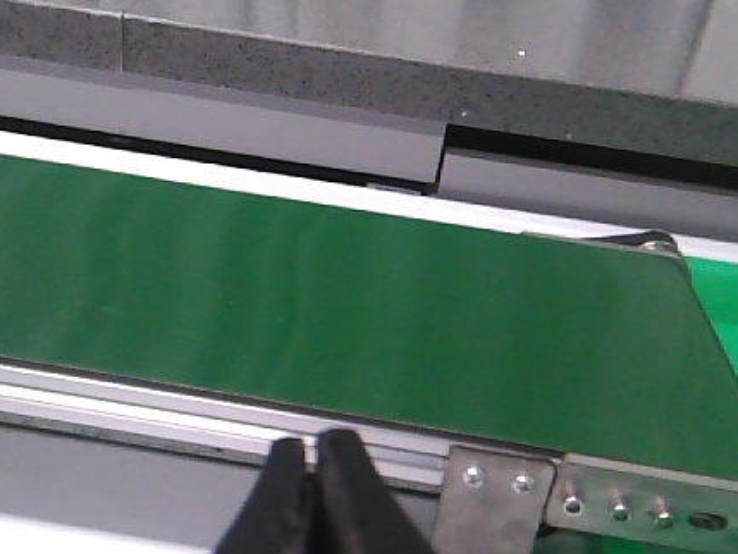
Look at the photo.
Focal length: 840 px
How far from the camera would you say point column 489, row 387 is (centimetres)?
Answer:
30.0
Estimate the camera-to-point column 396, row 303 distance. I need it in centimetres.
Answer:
33.8
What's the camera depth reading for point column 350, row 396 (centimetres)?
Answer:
28.5
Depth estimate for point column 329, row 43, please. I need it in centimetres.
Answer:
53.9
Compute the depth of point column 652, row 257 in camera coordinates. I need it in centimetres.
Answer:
40.3
